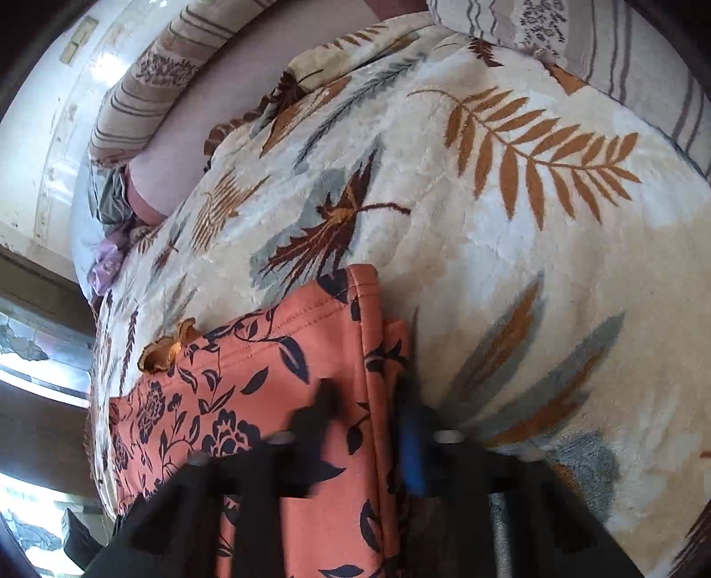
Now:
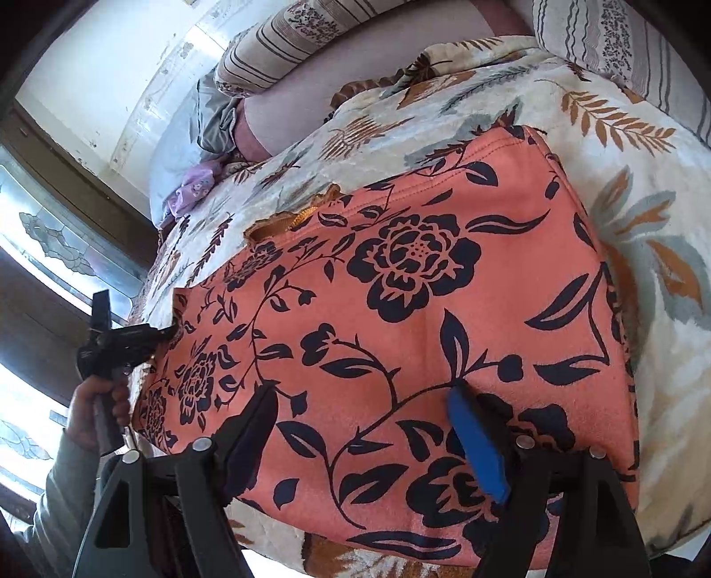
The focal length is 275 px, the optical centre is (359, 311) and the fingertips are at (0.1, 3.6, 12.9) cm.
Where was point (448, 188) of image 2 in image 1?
[265, 364]
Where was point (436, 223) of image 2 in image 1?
[246, 435]
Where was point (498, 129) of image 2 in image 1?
[310, 287]
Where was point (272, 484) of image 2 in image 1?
out of view
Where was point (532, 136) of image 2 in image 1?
[359, 297]
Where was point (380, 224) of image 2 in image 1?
[212, 413]
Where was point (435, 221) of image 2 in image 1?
[245, 431]
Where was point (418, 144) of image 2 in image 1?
[264, 234]
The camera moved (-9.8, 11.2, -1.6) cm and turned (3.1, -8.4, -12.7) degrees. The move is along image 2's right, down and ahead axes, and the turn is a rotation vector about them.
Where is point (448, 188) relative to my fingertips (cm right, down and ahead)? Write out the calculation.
Same point in image 1: (265, 364)
Lens distortion: too large to triangulate
Depth ≈ 16.1 cm
Right of the camera ≈ 5.8 cm
Down from the camera ≈ -8.1 cm
From the fingertips = (right, down, depth) − fingertips = (5.8, -8.1, 16.1) − (0.1, 3.6, 12.9) = (5.7, -11.7, 3.2) cm
Would closing now pinch that exact spot? no
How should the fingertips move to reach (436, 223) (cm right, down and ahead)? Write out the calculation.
Same point in image 1: (246, 435)
Lens distortion: too large to triangulate
Depth ≈ 14.5 cm
Right of the camera ≈ 4.3 cm
Down from the camera ≈ -5.0 cm
From the fingertips = (right, down, depth) − fingertips = (4.3, -5.0, 14.5) − (0.1, 3.6, 12.9) = (4.2, -8.6, 1.6) cm
Would closing now pinch that exact spot? no
